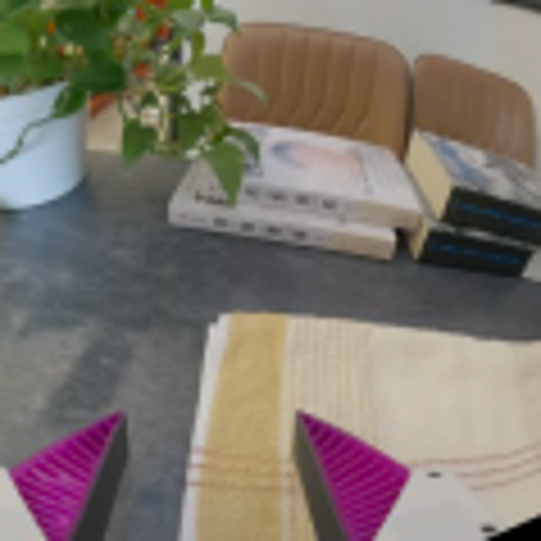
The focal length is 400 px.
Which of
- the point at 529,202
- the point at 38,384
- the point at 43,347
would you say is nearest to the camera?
the point at 38,384

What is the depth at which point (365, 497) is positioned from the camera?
9.6cm

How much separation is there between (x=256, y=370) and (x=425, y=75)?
84.2cm

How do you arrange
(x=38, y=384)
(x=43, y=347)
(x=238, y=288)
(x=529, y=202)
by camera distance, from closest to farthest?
(x=38, y=384)
(x=43, y=347)
(x=238, y=288)
(x=529, y=202)

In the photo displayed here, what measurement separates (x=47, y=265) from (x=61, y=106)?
146 millimetres

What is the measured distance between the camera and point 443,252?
0.364 metres

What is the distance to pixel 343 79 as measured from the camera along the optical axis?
0.767 meters

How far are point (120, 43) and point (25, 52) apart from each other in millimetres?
85

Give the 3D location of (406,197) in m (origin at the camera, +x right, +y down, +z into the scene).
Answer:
(0.134, -0.069, 0.367)

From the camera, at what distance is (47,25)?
0.228m

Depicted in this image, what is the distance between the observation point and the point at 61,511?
0.077m

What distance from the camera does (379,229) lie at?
0.358 meters

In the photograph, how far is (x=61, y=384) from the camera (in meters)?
0.223

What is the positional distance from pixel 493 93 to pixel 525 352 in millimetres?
834

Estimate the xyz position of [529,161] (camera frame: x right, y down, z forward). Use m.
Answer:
(0.727, -0.285, 0.881)

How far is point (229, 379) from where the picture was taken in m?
0.226

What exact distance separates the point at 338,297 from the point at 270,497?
180mm

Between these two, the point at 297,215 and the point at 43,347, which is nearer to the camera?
the point at 43,347

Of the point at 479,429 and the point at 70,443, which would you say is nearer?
the point at 70,443

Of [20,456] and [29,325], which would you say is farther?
[29,325]

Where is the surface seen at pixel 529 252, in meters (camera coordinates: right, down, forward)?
(0.286, -0.017, 0.363)

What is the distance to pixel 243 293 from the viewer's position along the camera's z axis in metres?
0.309

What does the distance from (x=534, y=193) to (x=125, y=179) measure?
465 millimetres
